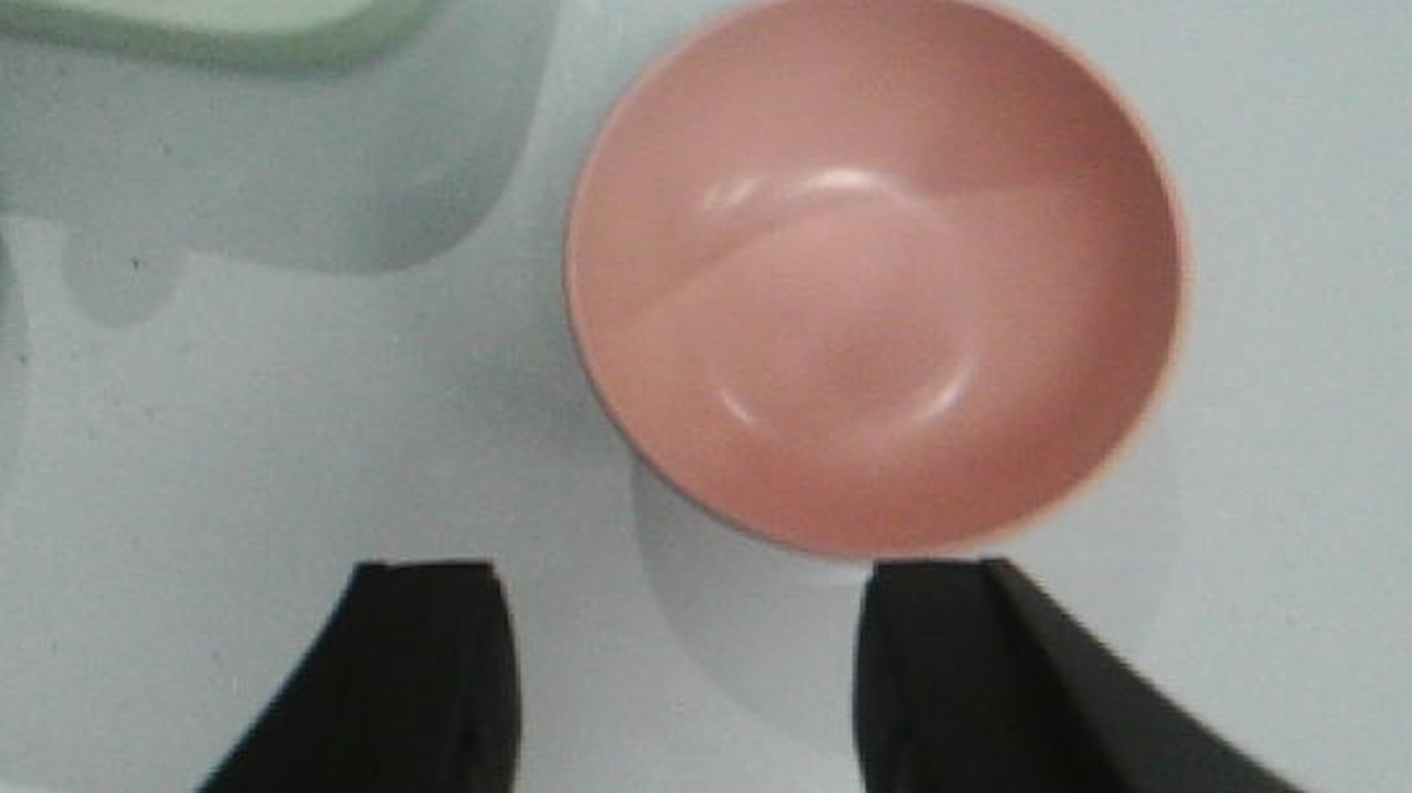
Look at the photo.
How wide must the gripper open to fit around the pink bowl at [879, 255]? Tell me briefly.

roughly 0.133m

